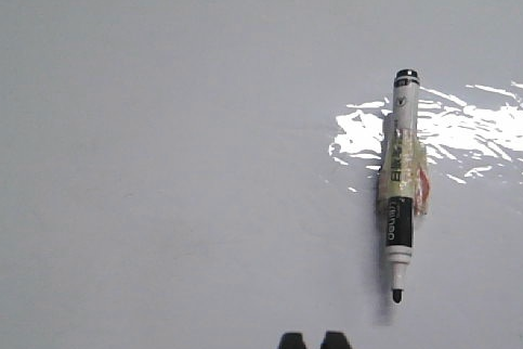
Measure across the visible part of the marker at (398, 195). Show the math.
Real span ≈ 11.6 cm
Endpoints: (390, 268), (413, 71)
Span in pixels = √((413 - 390)² + (268 - 71)²) = 198 px
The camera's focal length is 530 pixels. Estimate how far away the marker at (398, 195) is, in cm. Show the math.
Depth = focal length × real span / span in pixels = 530 × 11.6 / 198 = 31.1 cm
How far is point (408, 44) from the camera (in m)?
0.356
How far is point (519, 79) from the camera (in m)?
0.349
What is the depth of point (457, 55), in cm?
35.4
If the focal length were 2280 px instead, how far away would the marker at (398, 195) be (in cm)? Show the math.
Depth = focal length × real span / span in pixels = 2280 × 11.6 / 198 = 133.6 cm
